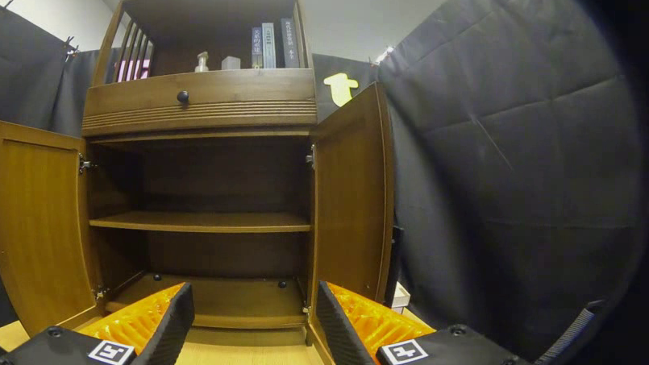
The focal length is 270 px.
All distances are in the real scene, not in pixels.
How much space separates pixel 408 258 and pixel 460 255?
331 millimetres

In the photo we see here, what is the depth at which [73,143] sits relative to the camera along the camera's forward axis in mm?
369

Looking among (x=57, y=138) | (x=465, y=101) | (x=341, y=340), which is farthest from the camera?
(x=465, y=101)

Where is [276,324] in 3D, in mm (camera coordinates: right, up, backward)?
(-95, -398, -546)

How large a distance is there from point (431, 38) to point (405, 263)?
1.189 meters

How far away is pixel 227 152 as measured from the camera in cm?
82.1

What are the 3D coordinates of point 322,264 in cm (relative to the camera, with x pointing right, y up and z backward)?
(0.3, -17.9, -48.0)

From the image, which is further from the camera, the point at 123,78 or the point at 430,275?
the point at 430,275

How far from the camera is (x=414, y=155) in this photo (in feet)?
3.906

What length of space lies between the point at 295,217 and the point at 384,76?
1218 mm

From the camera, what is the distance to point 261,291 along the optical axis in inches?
28.91

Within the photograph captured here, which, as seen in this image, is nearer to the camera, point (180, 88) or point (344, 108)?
point (344, 108)

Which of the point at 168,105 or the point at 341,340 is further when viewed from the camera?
the point at 168,105

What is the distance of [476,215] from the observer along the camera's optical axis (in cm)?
82.9

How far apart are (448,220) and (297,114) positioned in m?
0.808

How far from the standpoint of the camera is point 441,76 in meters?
0.947

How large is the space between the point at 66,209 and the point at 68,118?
83.0 cm

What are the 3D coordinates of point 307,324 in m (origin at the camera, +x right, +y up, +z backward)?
(-0.017, -0.381, -0.534)

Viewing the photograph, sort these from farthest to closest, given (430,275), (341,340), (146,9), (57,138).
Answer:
(430,275) → (146,9) → (57,138) → (341,340)

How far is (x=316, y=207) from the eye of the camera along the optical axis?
0.526 meters

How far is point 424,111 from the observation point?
1.100 m

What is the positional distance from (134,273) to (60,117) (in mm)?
948

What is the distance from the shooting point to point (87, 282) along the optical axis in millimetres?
379
